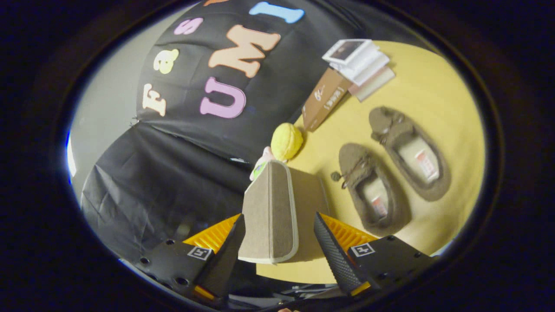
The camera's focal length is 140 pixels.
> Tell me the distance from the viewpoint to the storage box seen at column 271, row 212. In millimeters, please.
235 millimeters
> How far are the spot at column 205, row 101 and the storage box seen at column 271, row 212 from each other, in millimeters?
985 millimeters
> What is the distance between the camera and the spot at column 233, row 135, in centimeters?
105.0 centimeters
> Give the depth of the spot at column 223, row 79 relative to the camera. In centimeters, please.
70.5 centimeters
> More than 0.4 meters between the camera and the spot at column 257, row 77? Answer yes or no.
yes
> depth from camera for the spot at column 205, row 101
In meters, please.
0.822 meters
